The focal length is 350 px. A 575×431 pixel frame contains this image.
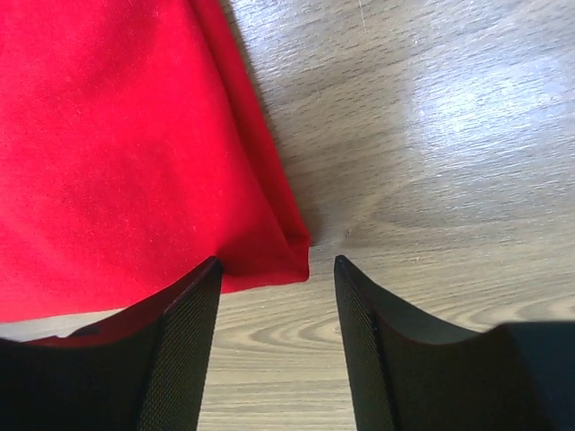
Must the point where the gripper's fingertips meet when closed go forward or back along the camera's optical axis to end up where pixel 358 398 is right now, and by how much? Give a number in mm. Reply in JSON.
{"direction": "back", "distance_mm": 48}

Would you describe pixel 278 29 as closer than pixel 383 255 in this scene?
Yes

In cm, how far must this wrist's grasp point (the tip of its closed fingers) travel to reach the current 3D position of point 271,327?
6.3

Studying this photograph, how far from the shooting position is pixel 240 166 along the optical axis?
133mm

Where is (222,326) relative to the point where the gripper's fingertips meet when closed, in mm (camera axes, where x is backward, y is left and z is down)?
(-54, 33, 43)

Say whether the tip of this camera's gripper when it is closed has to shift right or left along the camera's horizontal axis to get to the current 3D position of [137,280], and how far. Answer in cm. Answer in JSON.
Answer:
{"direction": "left", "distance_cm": 6.7}

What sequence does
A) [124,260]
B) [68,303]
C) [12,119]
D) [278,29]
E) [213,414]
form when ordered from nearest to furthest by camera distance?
[278,29] < [12,119] < [124,260] < [68,303] < [213,414]

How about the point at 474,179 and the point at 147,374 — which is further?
the point at 474,179

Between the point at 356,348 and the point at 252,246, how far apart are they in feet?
0.209

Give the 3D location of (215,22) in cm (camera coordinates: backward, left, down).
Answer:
(-11.3, 2.4, -6.3)

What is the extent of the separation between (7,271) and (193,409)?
0.135 m

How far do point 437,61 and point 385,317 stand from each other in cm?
8.3

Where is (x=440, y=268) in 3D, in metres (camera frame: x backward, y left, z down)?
(-0.156, -0.067, 0.022)

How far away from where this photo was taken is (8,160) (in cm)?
14.5

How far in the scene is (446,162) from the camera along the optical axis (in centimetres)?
13.0

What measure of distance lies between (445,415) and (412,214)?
0.101 metres

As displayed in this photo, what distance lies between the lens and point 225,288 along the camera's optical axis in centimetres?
16.7

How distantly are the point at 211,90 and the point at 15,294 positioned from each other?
0.156 metres

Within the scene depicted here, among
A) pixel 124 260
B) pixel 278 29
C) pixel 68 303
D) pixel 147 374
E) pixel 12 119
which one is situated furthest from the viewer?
pixel 68 303

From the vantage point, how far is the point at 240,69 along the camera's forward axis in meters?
0.121

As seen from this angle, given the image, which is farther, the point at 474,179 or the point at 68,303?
the point at 68,303

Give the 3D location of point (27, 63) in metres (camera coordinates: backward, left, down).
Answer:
(-0.123, 0.092, -0.054)

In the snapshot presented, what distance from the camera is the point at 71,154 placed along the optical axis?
14.1 cm

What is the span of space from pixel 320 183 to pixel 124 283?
10.6cm

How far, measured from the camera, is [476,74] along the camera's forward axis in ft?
0.370

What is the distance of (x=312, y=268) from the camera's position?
0.552 ft

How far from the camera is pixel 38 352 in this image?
0.043 meters
